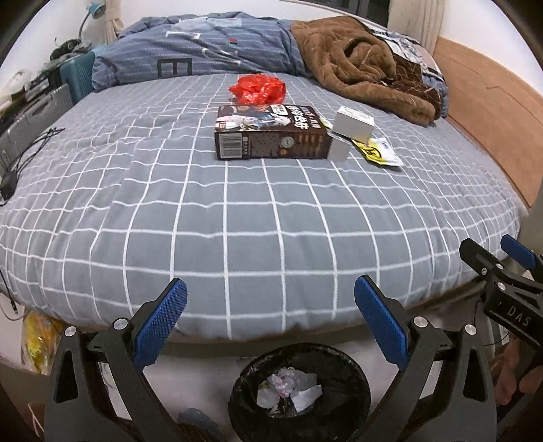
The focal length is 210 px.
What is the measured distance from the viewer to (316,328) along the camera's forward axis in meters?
0.185

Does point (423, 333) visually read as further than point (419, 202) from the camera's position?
No

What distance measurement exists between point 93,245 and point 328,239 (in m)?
0.241

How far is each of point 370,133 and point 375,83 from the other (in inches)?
18.48

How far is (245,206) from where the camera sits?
0.686 feet

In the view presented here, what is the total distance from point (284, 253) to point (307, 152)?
162 millimetres

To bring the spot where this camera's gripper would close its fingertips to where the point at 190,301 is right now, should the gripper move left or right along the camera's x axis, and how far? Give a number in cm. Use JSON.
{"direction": "left", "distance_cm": 6.8}

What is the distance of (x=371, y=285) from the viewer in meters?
0.094

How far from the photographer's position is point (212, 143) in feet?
0.941

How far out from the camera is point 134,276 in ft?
0.511

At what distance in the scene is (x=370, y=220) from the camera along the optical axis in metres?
0.210

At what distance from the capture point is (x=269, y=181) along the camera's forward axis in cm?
24.3

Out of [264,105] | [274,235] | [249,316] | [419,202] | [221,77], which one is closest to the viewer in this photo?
[249,316]

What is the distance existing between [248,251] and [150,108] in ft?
1.460

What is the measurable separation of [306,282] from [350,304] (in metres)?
0.052

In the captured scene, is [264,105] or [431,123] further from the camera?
[431,123]

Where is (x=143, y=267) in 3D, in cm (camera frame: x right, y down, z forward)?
(-11.3, 3.9, 16.0)

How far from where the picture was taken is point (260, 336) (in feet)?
0.571

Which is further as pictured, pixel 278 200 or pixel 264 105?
pixel 264 105

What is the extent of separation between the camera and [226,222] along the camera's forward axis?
195 mm

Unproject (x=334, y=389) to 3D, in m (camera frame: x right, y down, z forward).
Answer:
(0.163, 0.417, 0.383)

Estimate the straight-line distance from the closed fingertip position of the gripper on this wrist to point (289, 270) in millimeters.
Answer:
52

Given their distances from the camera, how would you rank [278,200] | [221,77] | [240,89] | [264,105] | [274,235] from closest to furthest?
[274,235] → [278,200] → [264,105] → [240,89] → [221,77]

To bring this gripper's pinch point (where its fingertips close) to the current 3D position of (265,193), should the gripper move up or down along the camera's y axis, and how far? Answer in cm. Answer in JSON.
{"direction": "up", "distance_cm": 6.7}

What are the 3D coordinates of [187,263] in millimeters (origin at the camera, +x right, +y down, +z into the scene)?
(-72, 35, 169)

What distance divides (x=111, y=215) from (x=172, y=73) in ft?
2.550

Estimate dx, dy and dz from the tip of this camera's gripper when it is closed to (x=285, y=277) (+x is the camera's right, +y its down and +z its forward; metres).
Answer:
(0.014, 0.012, 0.046)
